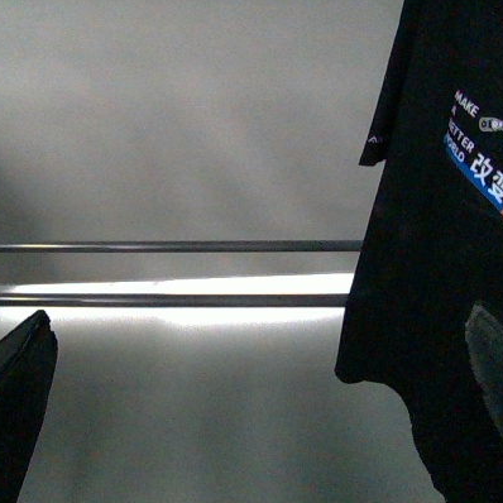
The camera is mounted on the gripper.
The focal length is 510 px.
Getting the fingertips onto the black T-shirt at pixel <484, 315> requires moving forty-five millimetres right, four millimetres up and four millimetres back.
